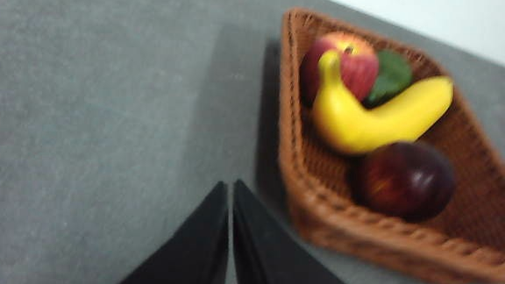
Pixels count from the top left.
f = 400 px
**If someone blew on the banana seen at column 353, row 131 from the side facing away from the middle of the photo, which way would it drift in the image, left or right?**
left

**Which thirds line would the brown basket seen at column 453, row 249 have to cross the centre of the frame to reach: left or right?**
left

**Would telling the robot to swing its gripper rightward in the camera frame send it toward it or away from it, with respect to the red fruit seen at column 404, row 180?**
toward it

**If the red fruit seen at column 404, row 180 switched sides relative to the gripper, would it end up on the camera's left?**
yes

